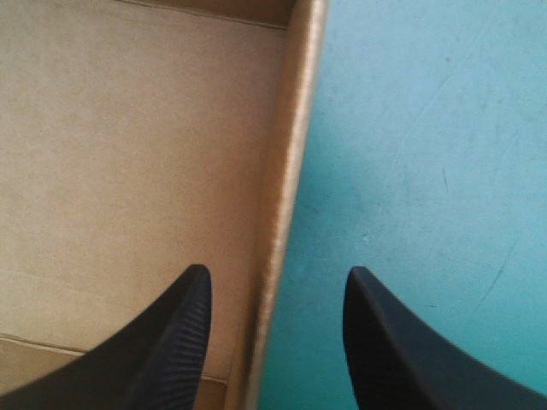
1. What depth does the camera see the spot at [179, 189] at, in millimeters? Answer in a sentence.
The estimated depth of the spot at [179, 189] from the camera is 204 millimeters.
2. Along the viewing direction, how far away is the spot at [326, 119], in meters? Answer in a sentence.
Seen from the camera, the spot at [326, 119] lies at a depth of 0.194 meters.
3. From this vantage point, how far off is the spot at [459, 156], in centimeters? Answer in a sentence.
In this image, the depth of the spot at [459, 156] is roughly 19.5 centimeters.
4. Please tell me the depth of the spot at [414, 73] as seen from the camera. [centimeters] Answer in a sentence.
The spot at [414, 73] has a depth from the camera of 19.0 centimeters.
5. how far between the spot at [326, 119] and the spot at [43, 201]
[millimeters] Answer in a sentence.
Measured point to point, the spot at [326, 119] and the spot at [43, 201] are 142 millimeters apart.
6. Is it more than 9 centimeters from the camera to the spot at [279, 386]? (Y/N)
Y
